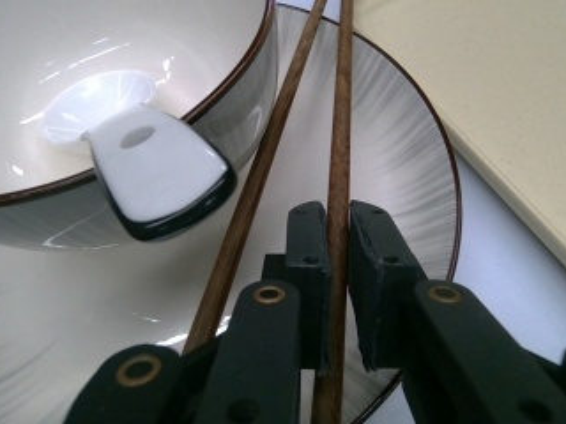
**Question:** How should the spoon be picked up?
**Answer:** Grip it gently by the wide handle sticking out over the bowl's rim and lift it upward without knocking the bowl.

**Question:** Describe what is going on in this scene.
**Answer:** A dark gripper has its jaws around a brown chopstick, with another chopstick lying beside it across a pale, dark-rimmed dish. At the upper left, a matching bowl holds a white spoon with a dark edge on its handle. A cream-coloured surface or board is visible at the right.

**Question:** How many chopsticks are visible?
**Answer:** Two chopsticks.

**Question:** From the camera's point of view, is the plate at pixel x=398, y=151 more than 0.31 metres away?
**Answer:** No.

**Question:** Which object has the greater depth, the white spoon at pixel x=151, y=174 or the bowl at pixel x=53, y=53?
**Answer:** The bowl.

